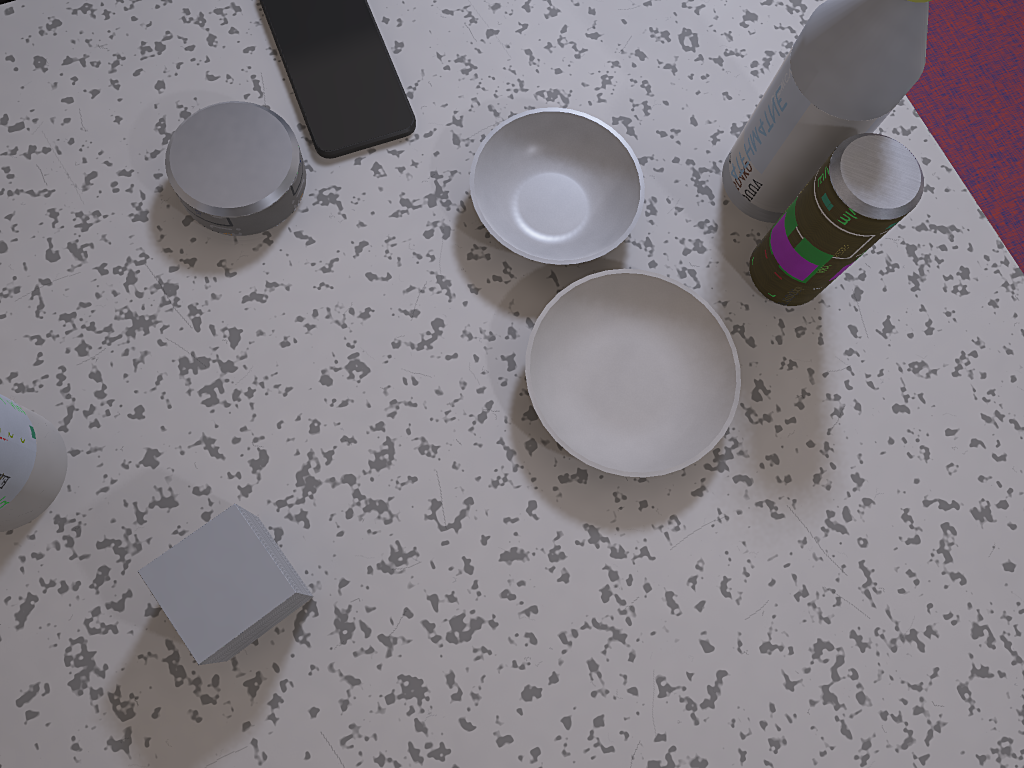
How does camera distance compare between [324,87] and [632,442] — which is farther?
[324,87]

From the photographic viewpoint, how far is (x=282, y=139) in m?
0.536

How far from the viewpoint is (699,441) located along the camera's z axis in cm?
51.5

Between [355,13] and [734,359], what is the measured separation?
0.368m

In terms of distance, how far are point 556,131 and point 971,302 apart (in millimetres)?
315

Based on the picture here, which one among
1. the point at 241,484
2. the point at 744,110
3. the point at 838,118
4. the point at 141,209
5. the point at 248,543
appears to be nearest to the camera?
the point at 248,543

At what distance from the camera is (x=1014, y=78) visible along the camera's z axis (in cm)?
153.0

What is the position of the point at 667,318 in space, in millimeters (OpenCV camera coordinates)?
(103, -43, 547)

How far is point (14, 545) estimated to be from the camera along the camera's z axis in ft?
1.594

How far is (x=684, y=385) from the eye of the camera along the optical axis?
541mm

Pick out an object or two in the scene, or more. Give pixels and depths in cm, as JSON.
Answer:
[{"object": "bowl", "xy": [557, 186], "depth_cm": 57.7}, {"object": "can", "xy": [236, 168], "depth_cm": 52.8}]

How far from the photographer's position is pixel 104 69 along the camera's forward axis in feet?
1.904

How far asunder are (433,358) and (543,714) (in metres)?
0.228

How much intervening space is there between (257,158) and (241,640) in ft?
0.973

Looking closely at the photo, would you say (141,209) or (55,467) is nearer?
(55,467)

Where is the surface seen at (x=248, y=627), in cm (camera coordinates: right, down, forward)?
(-13.6, 12.6, 42.8)

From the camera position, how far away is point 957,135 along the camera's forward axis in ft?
4.869

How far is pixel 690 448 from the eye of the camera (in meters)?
0.513
